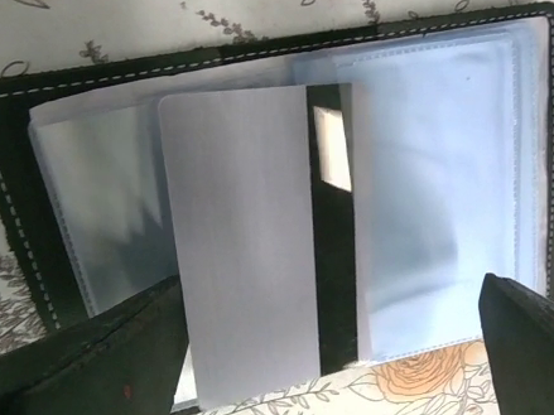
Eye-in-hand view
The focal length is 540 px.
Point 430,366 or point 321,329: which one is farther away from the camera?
point 430,366
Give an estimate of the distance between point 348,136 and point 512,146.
approximately 53 mm
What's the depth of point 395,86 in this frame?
approximately 143 mm
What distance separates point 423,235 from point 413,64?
approximately 50 mm
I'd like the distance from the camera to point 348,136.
approximately 143 mm
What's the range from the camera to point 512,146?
approximately 156 mm
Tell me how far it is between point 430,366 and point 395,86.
approximately 105 mm
